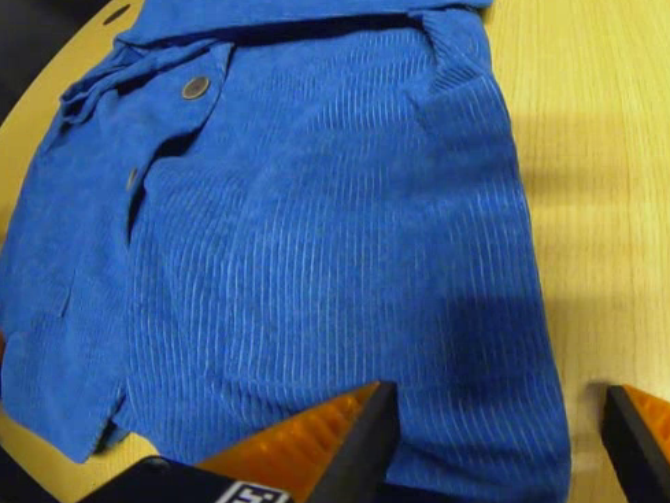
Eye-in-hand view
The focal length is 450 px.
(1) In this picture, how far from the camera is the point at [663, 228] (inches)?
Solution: 5.7 in
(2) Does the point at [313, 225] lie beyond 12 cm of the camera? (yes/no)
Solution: Yes
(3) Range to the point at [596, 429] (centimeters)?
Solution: 12.6 cm
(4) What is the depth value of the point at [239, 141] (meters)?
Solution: 0.242 m
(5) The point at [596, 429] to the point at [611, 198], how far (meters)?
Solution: 0.112 m
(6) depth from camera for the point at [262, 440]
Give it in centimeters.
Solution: 11.5 cm
